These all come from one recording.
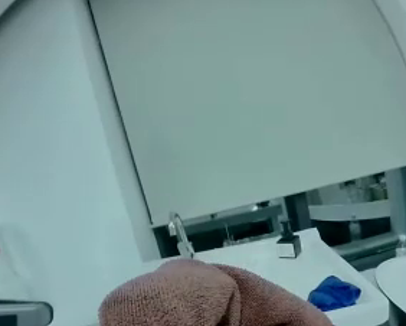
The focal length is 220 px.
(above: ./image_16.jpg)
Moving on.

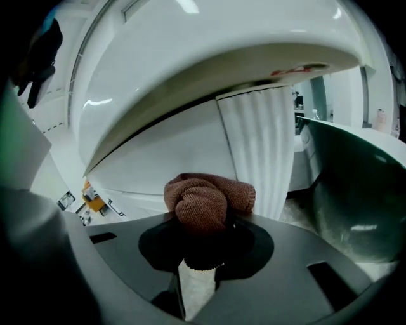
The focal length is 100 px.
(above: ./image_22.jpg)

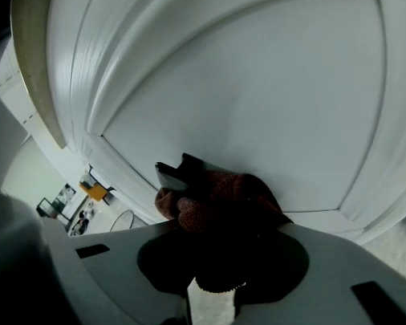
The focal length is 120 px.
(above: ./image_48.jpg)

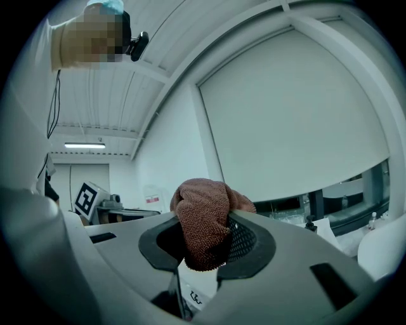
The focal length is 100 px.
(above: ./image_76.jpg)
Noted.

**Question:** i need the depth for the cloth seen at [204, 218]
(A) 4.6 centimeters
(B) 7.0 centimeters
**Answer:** B

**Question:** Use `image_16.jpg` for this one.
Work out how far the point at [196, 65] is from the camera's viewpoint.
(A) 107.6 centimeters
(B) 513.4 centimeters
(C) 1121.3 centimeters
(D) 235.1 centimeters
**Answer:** A

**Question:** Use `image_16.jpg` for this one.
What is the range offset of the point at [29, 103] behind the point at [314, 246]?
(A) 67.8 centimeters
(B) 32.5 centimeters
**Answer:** B

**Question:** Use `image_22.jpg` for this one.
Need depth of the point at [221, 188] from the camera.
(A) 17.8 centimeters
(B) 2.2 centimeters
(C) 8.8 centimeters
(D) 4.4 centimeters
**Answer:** C

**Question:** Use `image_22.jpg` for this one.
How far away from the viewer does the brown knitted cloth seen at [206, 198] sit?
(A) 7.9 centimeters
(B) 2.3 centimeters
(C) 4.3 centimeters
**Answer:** A

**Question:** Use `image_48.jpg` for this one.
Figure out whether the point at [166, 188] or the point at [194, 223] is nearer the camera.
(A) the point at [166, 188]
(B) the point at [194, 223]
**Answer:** B

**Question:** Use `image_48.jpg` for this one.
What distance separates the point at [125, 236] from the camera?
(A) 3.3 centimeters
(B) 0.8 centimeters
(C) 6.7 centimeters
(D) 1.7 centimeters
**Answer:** C

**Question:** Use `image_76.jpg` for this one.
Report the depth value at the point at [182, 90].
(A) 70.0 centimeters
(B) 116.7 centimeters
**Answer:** B

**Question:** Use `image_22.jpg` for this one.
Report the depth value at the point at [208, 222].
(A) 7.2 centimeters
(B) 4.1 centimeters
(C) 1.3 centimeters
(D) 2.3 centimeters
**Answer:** A

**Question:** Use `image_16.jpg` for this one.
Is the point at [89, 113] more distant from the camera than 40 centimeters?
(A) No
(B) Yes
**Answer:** B

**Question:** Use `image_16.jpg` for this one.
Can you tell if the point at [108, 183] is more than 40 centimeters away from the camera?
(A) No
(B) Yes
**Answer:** B

